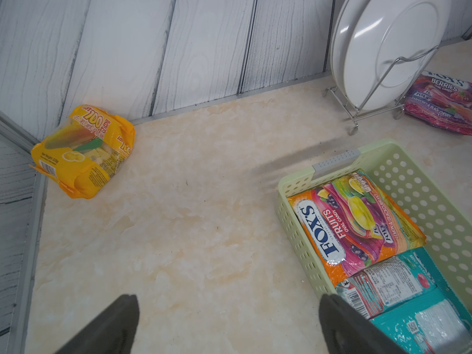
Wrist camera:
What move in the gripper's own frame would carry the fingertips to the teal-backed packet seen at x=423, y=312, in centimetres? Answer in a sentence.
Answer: The fingertips need to go 26.1 centimeters right, 16.3 centimeters down and 9.8 centimeters forward.
